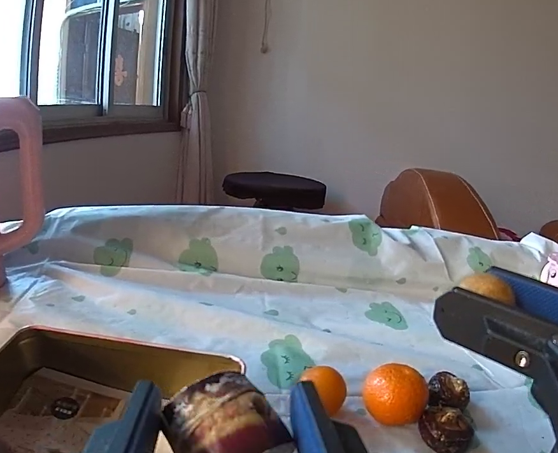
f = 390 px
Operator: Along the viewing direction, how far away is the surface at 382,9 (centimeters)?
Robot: It's roughly 226.6 cm from the lens.
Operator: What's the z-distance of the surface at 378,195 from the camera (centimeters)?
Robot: Somewhere near 255.6 cm.
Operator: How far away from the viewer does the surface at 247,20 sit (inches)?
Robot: Approximately 95.7 in.
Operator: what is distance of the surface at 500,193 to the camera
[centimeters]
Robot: The depth is 238.0 cm.
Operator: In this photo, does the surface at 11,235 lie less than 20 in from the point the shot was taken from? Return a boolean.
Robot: True
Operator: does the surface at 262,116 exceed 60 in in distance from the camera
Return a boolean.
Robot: True
